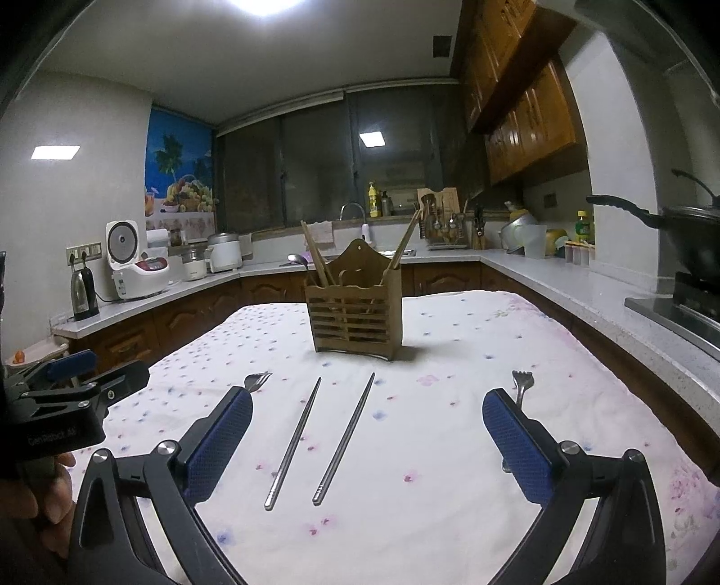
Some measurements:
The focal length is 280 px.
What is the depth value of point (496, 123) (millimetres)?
1343 mm
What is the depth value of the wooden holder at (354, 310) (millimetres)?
424 mm
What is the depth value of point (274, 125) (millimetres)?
1999 mm
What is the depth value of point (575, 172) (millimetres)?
975 mm
